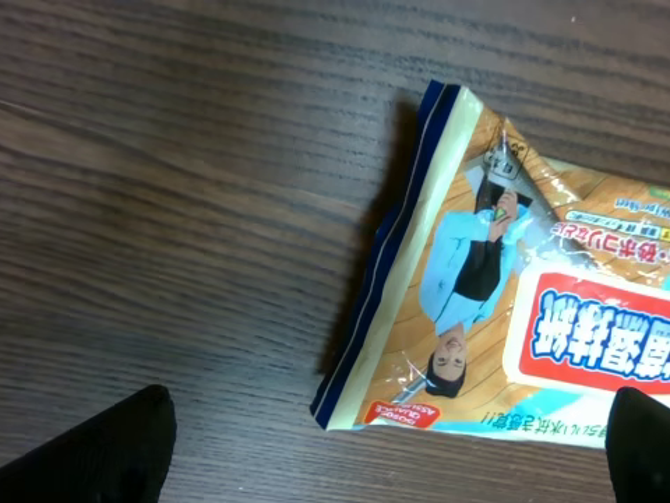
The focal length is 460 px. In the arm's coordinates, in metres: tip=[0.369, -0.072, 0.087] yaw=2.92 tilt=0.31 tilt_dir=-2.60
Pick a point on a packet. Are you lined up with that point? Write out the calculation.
Packet: pixel (570, 281)
Spot straight below the gripper: (327, 278)
Offset right in the picture: about 0.087 m
Offset up in the picture: about 0.005 m
Picture right, in the arm's axes = (cos(yaw), sin(yaw)) = (cos(2.92), sin(2.92)) = (-0.976, 0.220)
Picture up, in the arm's axes = (-sin(yaw), cos(yaw)) = (-0.220, -0.976)
Move = offset right * picture right + offset up * picture up = 0.087 * (-0.976, 0.220) + 0.005 * (-0.220, -0.976) = (-0.086, 0.014) m
Target = tip + move = (0.369, -0.072) + (-0.086, 0.014) = (0.283, -0.058) m
Length of the move = sqrt((-0.086)^2 + 0.014^2) = 0.087 m
Lined up (within 0.02 m)? 0.087 >= 0.02, so no
